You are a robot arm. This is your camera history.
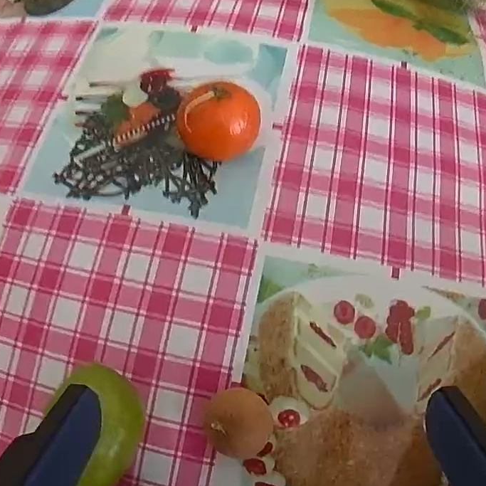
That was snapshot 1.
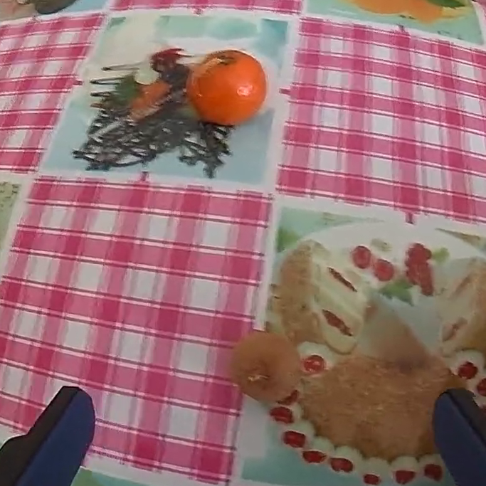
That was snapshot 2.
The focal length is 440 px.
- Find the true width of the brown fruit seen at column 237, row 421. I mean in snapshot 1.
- 2.6 cm
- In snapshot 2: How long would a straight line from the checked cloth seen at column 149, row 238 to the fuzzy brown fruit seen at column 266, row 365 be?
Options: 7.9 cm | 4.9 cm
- 7.9 cm
